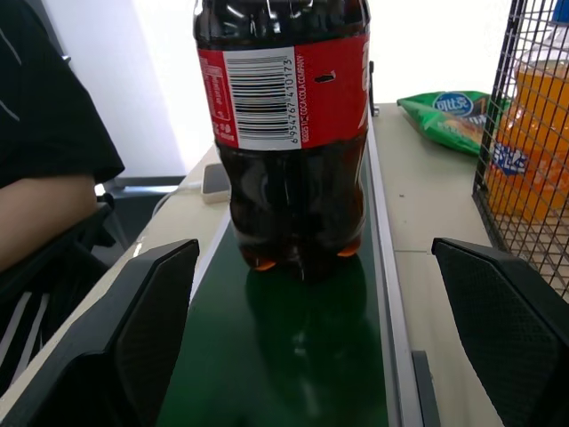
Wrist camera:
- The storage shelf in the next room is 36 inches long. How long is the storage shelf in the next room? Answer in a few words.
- 36 inches long
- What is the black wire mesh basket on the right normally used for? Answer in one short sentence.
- It is normally used for holding and storing items.
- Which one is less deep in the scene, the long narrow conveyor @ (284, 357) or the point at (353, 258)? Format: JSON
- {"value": "long narrow conveyor @ (284, 357)"}
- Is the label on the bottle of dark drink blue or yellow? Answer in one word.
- Red
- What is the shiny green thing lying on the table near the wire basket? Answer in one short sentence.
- It is a green snack packet.
